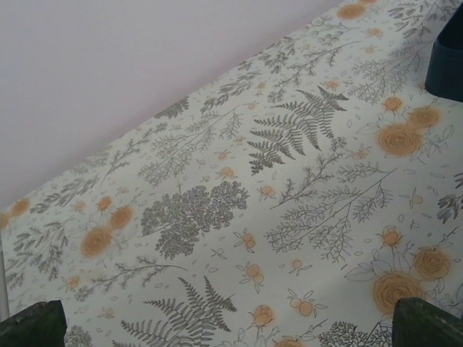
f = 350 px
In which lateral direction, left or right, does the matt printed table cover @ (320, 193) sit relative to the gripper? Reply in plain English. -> Right!
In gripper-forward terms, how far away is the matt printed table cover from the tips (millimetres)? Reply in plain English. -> Approx. 263 millimeters.
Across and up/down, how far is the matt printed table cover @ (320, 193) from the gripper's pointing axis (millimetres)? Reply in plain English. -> Move the gripper 100 millimeters right and 84 millimeters down.
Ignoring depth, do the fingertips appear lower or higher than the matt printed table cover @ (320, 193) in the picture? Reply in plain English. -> In the picture, the fingertips appear lower than the matt printed table cover @ (320, 193).
